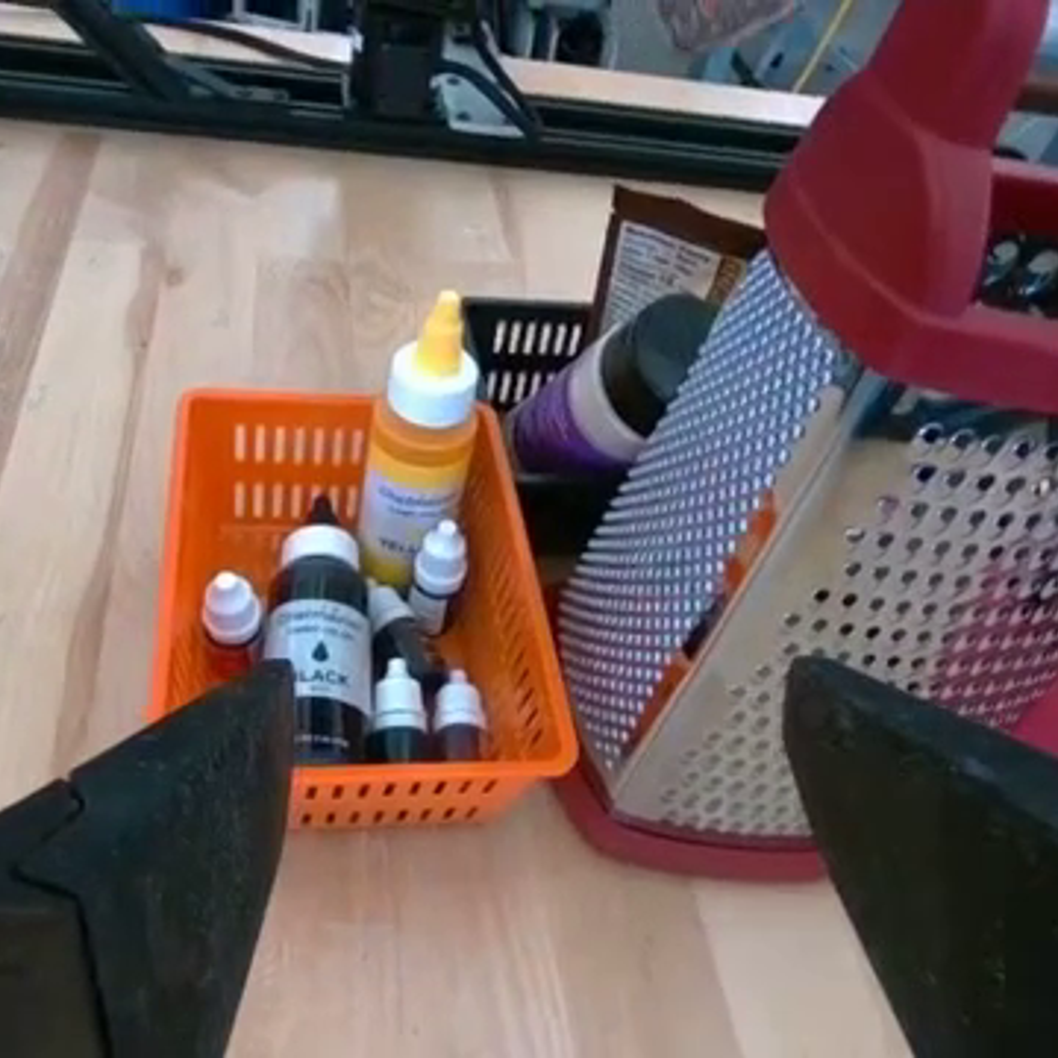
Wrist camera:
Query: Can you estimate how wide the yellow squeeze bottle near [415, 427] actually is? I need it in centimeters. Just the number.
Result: 3.3
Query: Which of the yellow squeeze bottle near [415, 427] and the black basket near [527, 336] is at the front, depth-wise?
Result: yellow squeeze bottle
